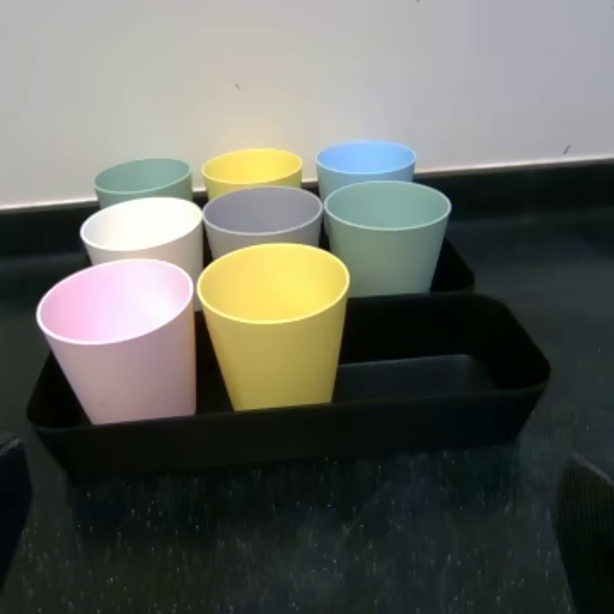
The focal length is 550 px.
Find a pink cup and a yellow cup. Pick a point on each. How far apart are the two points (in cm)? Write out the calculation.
Pink cup: at (113, 314), depth ~ 30.1 cm
Yellow cup: at (277, 283), depth ~ 30.4 cm
Offset in the image plane ~ 9.1 cm
Depth offset = 30.4 - 30.1 = 0.3 cm
Straight-line distance = sqrt(offset in the image plane**2 + depth offset**2) = sqrt(9.1**2 + 0.3**2) = 9.1 cm
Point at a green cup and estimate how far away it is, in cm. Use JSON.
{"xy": [386, 215], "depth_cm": 37.0}
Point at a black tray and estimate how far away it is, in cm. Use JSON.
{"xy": [442, 364], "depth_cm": 33.8}
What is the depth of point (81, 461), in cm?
27.6
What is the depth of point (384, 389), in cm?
32.6
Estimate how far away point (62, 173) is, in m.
0.47
